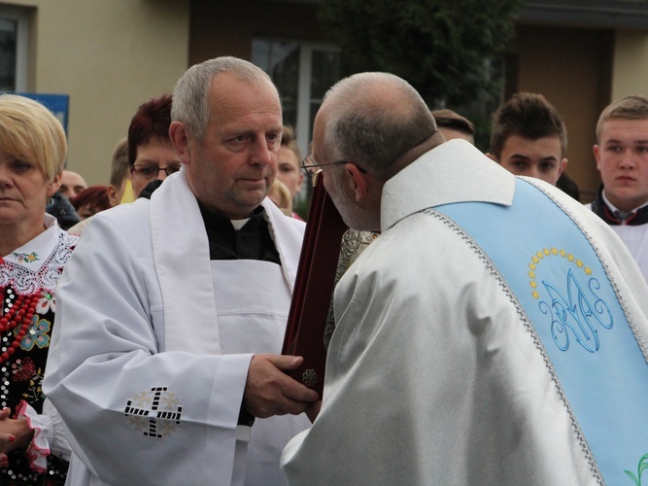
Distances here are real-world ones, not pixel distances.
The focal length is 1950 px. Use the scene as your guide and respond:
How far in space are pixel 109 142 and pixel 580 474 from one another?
54.8 feet

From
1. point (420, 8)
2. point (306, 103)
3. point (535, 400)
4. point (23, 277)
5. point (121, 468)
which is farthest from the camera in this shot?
point (306, 103)

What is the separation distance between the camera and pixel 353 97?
5293 millimetres

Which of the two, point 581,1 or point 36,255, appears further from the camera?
point 581,1

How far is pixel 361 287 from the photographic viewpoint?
4.85m

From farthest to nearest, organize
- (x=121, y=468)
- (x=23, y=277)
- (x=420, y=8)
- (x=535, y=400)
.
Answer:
(x=420, y=8) > (x=23, y=277) > (x=121, y=468) > (x=535, y=400)

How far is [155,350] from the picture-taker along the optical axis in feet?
19.6

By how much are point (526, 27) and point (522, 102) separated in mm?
15255

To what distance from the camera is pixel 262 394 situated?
563cm

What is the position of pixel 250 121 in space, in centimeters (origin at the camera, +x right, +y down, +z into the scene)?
(-24, -39, 629)

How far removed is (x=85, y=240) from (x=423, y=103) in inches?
57.9

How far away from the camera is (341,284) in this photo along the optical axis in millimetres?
5005

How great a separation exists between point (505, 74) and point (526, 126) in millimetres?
15776

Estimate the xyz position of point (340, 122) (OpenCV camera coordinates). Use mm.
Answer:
(45, -326, 5293)

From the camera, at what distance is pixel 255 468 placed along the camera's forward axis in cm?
619

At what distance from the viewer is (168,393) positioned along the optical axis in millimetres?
5625

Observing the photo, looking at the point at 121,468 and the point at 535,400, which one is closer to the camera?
the point at 535,400

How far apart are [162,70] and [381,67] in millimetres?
3015

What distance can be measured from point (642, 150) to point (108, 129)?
11494mm

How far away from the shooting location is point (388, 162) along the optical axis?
5300mm

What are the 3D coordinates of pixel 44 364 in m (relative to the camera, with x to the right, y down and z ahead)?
(-0.99, 0.43, 6.91)

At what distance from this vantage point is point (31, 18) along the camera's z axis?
68.0ft

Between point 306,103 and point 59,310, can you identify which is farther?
point 306,103
